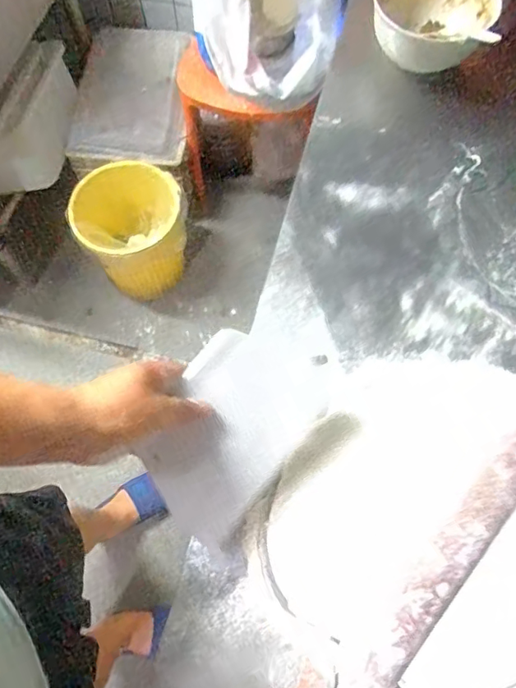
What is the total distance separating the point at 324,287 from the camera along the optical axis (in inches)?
23.80

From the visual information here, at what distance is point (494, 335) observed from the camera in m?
0.580

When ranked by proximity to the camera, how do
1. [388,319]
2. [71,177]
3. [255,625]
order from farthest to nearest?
[71,177] > [388,319] > [255,625]

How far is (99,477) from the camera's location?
4.371ft

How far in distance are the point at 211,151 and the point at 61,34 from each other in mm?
453

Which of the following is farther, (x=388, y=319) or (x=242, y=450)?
(x=388, y=319)

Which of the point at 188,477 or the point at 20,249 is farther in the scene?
the point at 20,249

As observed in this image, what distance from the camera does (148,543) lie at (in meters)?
1.235

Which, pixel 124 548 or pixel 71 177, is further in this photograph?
pixel 71 177

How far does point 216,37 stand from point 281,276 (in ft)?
2.298

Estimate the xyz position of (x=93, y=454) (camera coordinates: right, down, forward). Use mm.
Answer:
(-127, 85, 393)

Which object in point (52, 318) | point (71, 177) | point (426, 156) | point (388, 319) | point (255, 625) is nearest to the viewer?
point (255, 625)

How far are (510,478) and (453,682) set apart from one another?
0.835ft

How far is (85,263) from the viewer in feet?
4.914

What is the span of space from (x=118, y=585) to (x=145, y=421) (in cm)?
97.7

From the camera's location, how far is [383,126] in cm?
69.1

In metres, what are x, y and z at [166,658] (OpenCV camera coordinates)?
(-0.085, 0.291, 0.464)

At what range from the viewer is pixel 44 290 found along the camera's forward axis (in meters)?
1.542

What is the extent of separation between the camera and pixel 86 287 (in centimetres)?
153.0

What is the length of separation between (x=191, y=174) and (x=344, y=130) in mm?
892

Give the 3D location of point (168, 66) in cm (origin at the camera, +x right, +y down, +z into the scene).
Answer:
(-25.0, -77.4, 146.1)

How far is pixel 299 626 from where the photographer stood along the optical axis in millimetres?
468

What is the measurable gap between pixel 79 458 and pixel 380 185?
0.491 m
